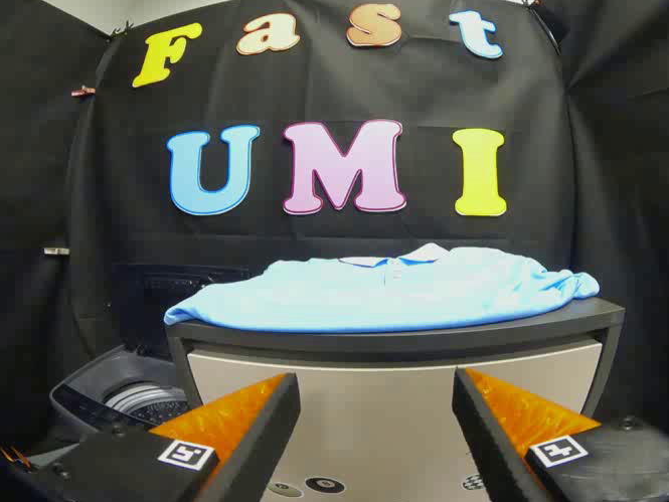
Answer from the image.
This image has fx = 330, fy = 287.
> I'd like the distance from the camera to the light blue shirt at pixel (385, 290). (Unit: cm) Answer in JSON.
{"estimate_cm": 31.8}
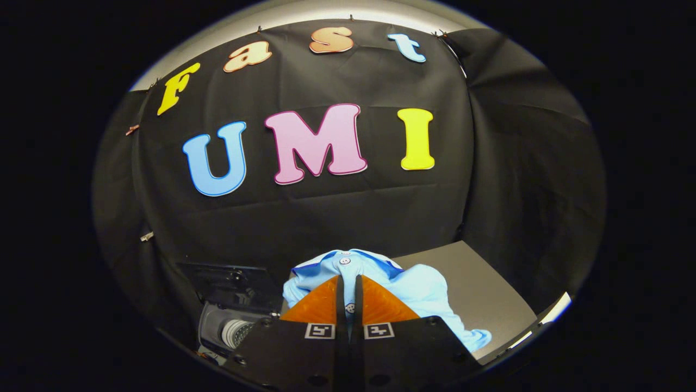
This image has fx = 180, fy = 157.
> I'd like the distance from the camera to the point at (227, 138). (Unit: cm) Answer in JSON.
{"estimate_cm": 52.6}
